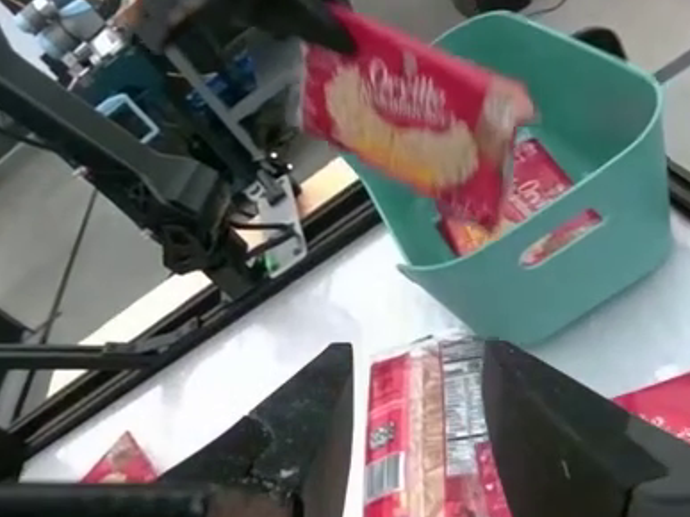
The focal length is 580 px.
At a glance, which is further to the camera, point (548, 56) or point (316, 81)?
point (548, 56)

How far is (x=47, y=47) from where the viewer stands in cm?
234.9

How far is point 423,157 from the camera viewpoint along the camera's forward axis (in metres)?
0.36

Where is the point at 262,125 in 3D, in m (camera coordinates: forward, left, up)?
(3.020, 0.424, 0.688)

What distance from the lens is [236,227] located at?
63.7 cm

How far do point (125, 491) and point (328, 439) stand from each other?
4.0cm

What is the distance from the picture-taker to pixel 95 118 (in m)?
0.54

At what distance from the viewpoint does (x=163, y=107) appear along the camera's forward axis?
2.48 metres

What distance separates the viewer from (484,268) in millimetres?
329

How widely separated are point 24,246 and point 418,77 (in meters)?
4.46

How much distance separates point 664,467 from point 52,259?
4.08m

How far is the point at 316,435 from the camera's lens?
0.224 ft

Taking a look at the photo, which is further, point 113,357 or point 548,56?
point 113,357

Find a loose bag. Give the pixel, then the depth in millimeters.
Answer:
(421, 466), 369 millimeters

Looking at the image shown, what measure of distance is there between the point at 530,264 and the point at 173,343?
429 mm

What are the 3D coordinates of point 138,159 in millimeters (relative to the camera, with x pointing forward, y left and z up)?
(558, 198, 95)

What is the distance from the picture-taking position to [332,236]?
0.61 metres

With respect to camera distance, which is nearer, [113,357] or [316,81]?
[316,81]
